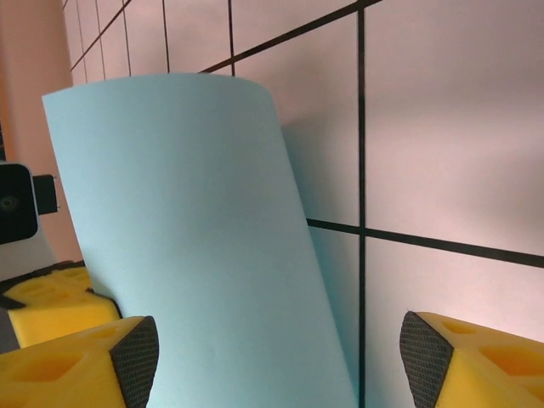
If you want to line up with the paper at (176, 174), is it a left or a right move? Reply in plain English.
Pretty sure it's left.
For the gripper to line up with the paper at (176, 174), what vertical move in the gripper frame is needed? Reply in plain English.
Around 27 mm up, I think.
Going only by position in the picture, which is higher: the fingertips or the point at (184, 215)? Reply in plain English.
The point at (184, 215) is higher in the picture.
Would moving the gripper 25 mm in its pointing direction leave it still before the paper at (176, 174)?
Yes.
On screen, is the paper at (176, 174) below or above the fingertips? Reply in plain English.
The paper at (176, 174) appears above the fingertips in the photo.
